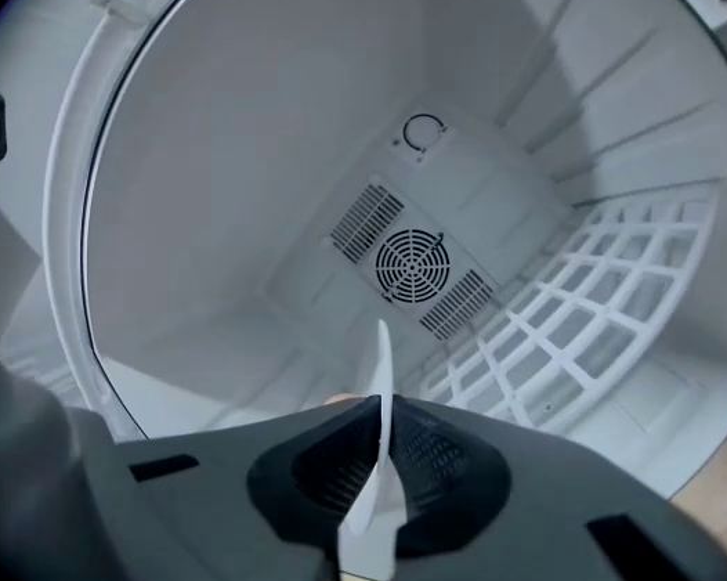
| range to point (x=507, y=226) | 19.0 cm |
| depth at point (x=260, y=271) | 24.8 cm |
| point (x=266, y=256) rearward offset from point (x=237, y=231) | 6.7 cm |
